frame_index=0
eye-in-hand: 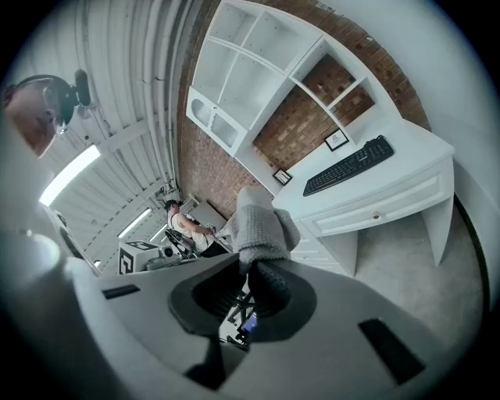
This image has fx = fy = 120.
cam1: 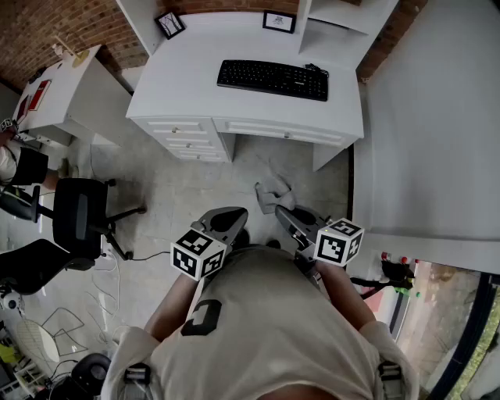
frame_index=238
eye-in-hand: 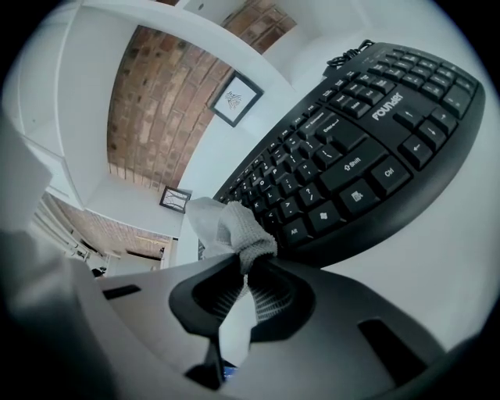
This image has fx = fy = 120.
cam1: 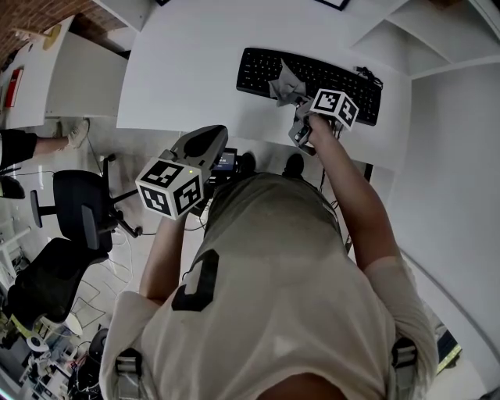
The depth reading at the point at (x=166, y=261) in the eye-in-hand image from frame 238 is 92.3 centimetres.
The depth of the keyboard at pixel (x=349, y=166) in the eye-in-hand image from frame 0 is 40.5 centimetres.
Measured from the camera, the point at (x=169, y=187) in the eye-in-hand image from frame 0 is 311.3 centimetres away.
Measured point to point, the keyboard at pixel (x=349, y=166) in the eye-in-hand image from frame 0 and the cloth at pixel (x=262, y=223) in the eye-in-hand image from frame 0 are 53.2 centimetres apart.
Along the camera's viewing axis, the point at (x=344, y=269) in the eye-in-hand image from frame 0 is 57.6 centimetres out.
